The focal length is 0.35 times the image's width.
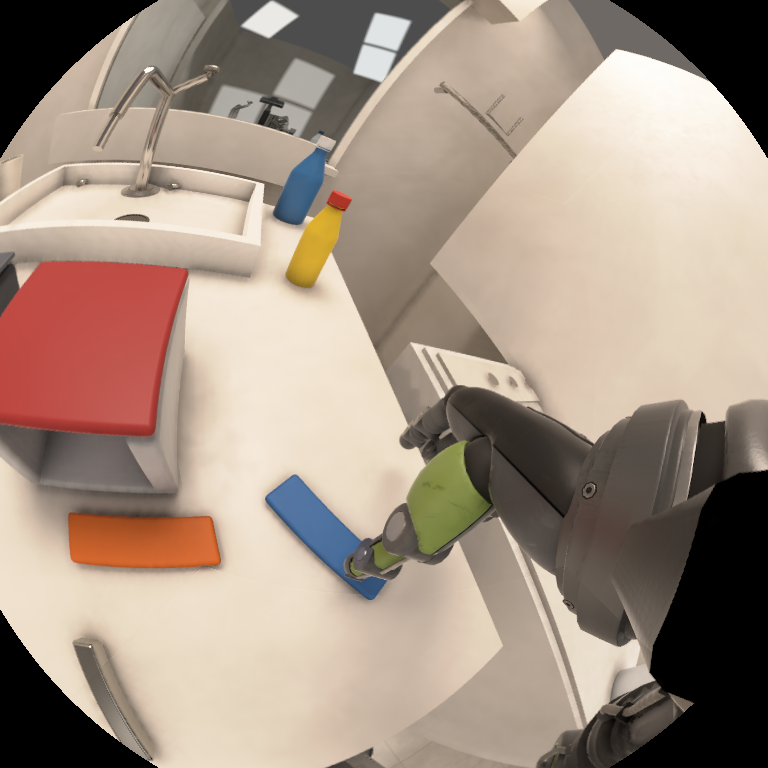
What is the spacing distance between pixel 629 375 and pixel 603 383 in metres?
0.064

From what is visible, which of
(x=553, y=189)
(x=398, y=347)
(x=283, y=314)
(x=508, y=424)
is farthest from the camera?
(x=398, y=347)

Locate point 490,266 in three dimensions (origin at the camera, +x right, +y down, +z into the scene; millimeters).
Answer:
(299, -330, 664)

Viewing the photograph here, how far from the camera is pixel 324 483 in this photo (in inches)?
7.26

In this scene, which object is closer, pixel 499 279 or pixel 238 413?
pixel 238 413

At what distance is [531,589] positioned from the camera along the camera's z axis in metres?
0.219

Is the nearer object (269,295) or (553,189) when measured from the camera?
(269,295)

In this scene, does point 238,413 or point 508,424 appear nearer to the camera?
point 508,424

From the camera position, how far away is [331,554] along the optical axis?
0.145m

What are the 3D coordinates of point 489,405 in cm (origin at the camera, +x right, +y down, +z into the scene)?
(4.1, 0.8, 9.8)

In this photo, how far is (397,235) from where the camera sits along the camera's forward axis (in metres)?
1.174

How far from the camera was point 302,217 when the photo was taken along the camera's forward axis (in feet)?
1.468

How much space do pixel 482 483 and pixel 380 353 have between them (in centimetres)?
176.2

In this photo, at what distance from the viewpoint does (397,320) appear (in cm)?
169.8

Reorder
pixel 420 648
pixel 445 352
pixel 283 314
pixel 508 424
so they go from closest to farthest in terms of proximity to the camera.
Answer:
pixel 508 424 → pixel 420 648 → pixel 283 314 → pixel 445 352

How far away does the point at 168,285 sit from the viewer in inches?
4.19

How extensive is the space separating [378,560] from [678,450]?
116 millimetres

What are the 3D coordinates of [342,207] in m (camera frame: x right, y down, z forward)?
(-0.048, -0.202, 0.259)

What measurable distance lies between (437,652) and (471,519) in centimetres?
16.5

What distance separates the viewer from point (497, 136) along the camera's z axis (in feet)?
2.165

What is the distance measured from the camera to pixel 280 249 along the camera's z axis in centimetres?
36.2

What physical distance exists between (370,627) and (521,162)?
3.364ft

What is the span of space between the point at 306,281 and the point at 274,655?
1.214 feet
